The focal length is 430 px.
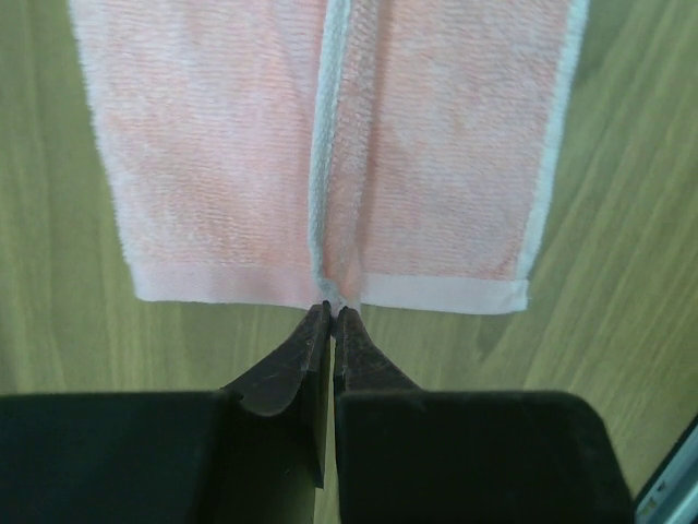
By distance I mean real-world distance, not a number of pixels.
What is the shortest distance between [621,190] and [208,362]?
209 millimetres

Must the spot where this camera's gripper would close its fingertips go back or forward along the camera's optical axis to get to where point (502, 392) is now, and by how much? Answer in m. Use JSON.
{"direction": "back", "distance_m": 0.115}

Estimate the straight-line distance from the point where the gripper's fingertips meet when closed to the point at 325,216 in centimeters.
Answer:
5.1

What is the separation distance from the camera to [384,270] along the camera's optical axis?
0.192m

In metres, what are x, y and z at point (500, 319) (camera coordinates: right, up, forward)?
(0.067, -0.023, 0.193)

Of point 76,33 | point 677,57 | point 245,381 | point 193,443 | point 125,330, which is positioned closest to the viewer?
point 193,443

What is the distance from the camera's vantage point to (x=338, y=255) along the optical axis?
190 millimetres

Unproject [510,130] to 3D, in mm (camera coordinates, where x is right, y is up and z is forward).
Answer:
(60, 52, 162)

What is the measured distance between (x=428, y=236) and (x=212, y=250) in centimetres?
10.0

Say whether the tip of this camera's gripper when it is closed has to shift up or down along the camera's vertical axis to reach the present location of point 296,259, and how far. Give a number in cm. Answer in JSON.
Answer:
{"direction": "up", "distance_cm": 2.0}

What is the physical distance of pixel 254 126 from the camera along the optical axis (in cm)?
17.7

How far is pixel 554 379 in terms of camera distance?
202 millimetres

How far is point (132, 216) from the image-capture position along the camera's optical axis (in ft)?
0.655

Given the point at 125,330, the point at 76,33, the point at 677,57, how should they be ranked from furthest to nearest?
the point at 125,330 → the point at 76,33 → the point at 677,57

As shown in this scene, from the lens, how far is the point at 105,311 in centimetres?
22.5

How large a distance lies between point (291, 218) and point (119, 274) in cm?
9.7

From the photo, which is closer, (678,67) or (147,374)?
(678,67)

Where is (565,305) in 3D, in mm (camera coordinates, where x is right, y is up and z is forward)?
(94, -16, 186)

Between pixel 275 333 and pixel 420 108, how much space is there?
0.125 m

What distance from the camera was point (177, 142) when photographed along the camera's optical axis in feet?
0.599

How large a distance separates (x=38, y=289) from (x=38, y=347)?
41mm

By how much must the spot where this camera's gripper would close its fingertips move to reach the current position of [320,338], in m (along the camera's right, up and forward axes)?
(-0.002, -0.002, -0.039)

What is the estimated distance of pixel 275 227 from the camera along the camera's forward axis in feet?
0.635

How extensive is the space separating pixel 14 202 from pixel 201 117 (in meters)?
0.110

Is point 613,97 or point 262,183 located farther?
point 262,183

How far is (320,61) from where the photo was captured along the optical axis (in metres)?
0.161

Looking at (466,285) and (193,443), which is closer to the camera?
(193,443)
